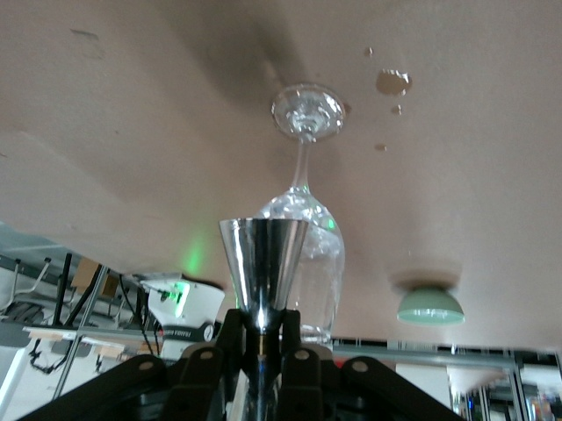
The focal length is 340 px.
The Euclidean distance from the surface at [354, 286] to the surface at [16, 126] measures 64.8 centimeters.
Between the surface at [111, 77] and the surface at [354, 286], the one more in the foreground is the surface at [111, 77].
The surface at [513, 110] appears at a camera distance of 28.4 centimeters.
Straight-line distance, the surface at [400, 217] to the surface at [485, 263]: 22.0 centimeters.
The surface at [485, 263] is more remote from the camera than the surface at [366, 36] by 32.6 centimeters.
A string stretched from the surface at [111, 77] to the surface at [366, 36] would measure 22.2 centimeters.
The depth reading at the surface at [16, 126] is 37.9 centimeters.
